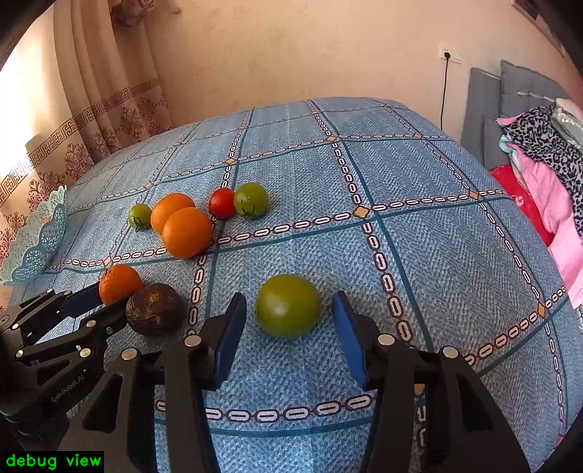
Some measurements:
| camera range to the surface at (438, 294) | 110 mm |
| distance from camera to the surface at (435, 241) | 135 mm |
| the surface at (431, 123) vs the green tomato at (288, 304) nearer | the green tomato at (288, 304) |
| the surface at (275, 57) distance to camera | 769 mm |
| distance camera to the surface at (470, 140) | 924 mm |
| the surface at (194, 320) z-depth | 130 mm |
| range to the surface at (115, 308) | 109 mm |
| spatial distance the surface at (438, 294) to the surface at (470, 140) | 1438 mm |
